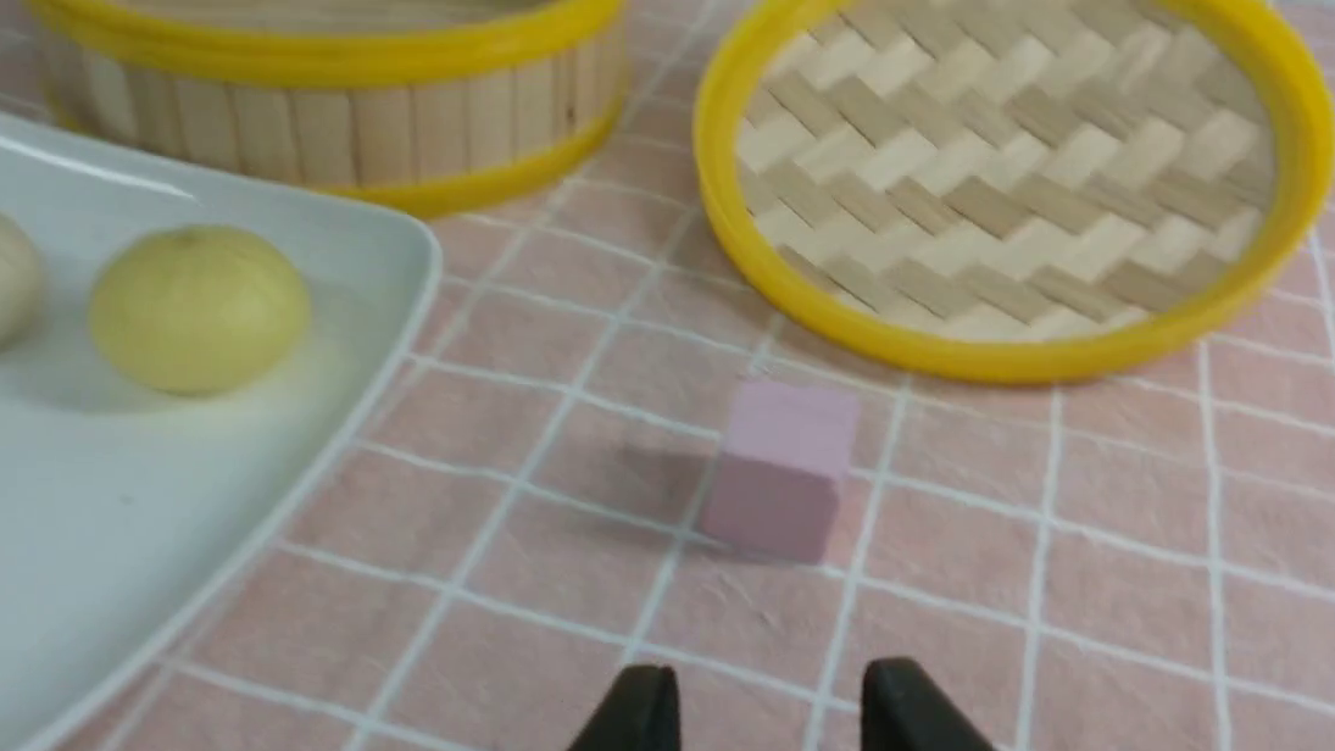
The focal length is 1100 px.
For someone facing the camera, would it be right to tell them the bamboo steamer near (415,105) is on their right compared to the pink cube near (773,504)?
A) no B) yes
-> B
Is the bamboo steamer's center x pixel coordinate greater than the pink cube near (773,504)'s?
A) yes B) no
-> B
